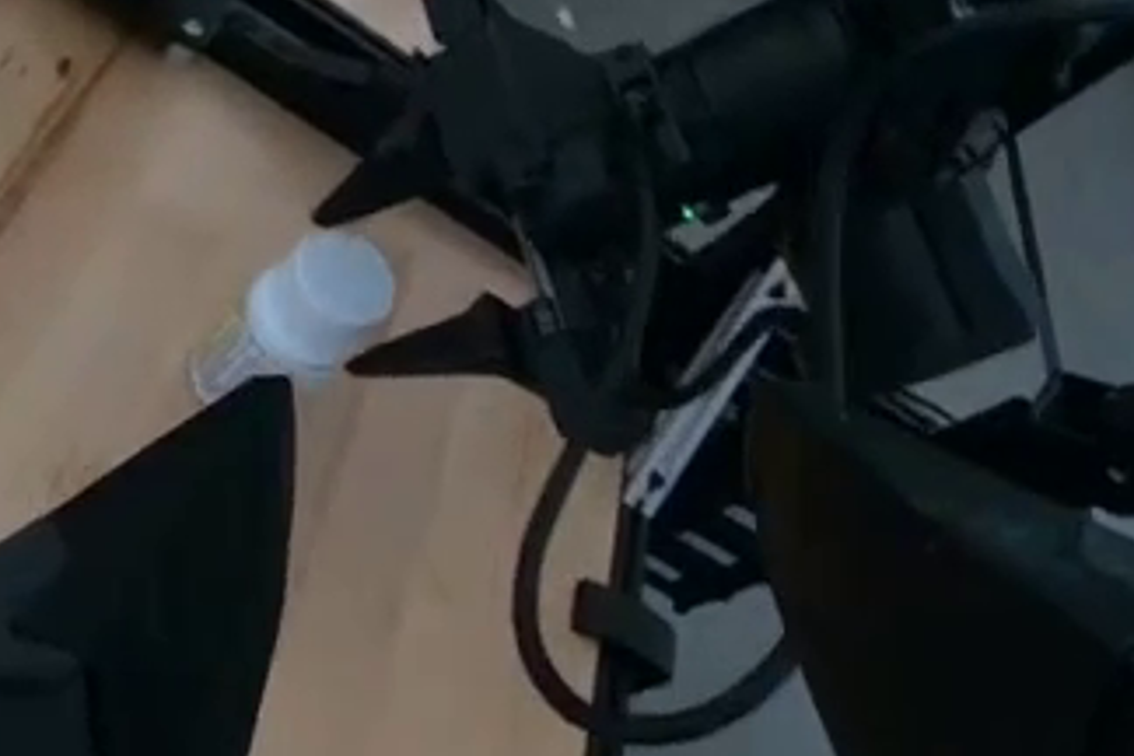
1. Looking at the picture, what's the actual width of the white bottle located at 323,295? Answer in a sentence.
To fit around the white bottle located at 323,295, the fingers should spread 4.7 cm.
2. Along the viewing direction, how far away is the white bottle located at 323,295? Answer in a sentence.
The white bottle located at 323,295 lies at roughly 42.8 cm from the camera.
